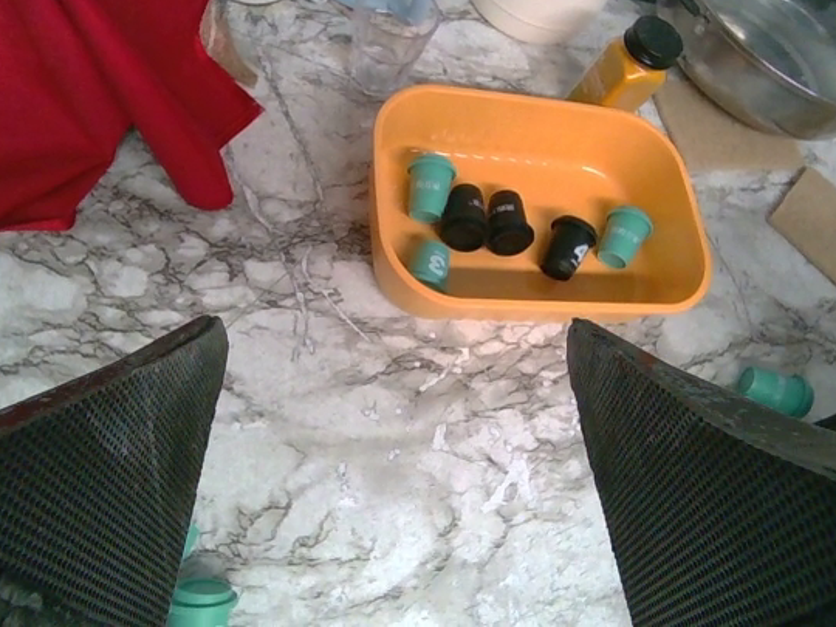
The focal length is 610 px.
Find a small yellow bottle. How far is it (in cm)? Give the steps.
Pixel: (626, 73)
Edges: (606, 48), (652, 94)
Span in the image = √((652 − 606)² + (94 − 48)²) = 65 px
Physical span ≈ 5.2 cm
Depth = focal length × physical span ÷ span in the image = 610 × 5.2 ÷ 65 = 48.8 cm
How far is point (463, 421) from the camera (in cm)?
40.0
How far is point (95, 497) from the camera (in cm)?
8.9
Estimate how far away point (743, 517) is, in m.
0.07
